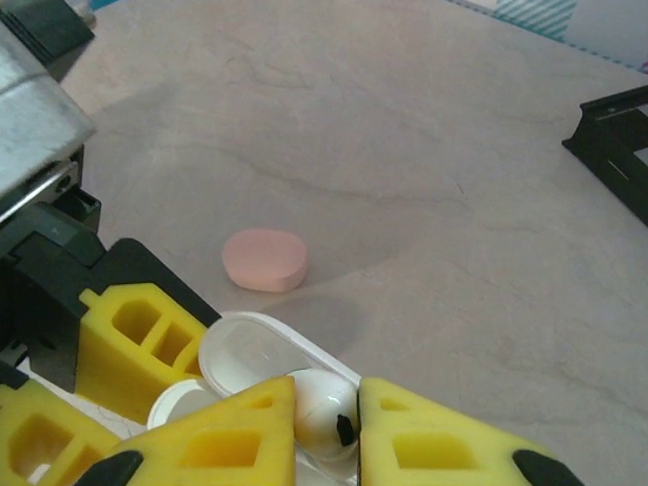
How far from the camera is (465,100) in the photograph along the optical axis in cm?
44.6

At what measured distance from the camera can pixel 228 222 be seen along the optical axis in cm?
36.7

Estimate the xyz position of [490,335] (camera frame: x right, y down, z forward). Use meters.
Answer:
(0.109, 0.060, 0.304)

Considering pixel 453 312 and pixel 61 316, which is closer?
pixel 61 316

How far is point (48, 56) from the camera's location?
6.9cm

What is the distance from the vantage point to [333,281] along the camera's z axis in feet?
1.09

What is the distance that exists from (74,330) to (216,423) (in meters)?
0.06

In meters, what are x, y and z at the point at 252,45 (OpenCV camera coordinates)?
(-0.081, -0.225, 0.516)

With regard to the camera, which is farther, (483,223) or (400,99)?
(400,99)

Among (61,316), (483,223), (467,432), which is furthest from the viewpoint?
(483,223)

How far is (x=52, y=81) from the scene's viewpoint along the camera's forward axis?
61 mm

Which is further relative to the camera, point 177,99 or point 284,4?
point 284,4

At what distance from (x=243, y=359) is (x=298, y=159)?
1.018ft

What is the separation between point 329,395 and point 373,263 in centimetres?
25.4

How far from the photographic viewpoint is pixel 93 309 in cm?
10.9

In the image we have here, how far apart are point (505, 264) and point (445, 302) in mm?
57

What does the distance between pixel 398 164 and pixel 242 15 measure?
1.021 ft

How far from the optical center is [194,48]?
516 millimetres

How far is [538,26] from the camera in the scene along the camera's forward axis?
0.53m

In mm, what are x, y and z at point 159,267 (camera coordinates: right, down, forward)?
(-44, 6, 123)

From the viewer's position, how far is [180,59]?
1.655 feet

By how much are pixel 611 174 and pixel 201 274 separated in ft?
1.07

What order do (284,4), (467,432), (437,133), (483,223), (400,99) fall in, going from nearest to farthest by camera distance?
(467,432) < (483,223) < (437,133) < (400,99) < (284,4)
